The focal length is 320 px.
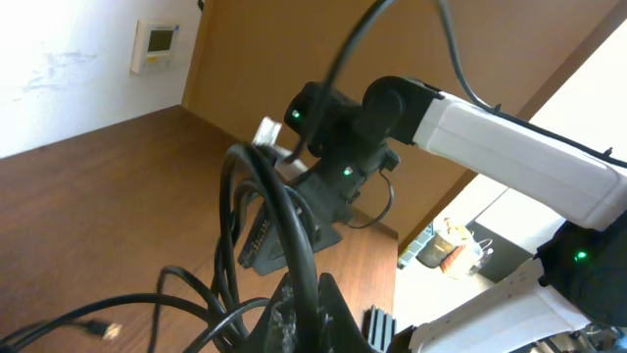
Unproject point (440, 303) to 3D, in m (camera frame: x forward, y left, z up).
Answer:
(2.089, -0.833, -0.834)

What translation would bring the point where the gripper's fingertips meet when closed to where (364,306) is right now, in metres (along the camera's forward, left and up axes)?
(0.574, -0.108, -0.239)

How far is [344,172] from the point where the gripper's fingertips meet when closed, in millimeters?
248

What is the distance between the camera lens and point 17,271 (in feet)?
1.440

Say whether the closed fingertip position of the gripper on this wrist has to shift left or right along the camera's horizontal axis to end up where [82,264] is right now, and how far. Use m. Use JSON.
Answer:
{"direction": "left", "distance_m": 0.355}

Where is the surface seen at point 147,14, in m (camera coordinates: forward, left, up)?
(0.696, 0.368, 0.359)

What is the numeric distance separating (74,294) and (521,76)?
934 mm

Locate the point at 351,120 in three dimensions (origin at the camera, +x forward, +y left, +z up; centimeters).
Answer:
(34.2, -4.0, 6.1)

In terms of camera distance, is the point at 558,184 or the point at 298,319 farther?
the point at 558,184

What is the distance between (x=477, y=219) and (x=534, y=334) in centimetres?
230.9

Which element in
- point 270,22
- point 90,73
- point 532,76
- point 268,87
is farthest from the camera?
point 268,87

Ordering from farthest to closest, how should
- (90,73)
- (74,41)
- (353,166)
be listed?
(90,73) > (74,41) > (353,166)

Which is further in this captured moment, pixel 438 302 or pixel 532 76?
pixel 438 302

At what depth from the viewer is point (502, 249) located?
7.885 feet

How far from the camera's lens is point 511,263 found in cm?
241.7

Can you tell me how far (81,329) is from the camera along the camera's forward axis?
41.6 centimetres

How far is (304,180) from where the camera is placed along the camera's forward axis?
282mm

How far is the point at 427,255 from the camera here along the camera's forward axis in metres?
2.354

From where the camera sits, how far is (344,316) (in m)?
0.068

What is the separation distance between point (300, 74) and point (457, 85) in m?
0.400

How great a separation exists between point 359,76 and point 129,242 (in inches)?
25.04

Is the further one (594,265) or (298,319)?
(594,265)

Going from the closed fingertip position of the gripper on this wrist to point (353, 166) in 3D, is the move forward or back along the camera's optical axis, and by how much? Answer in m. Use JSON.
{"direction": "forward", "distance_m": 0.247}

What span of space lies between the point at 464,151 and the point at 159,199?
0.588 meters

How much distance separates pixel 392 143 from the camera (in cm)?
86.2

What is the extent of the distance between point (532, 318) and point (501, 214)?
2308 millimetres

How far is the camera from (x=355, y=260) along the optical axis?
0.777 metres
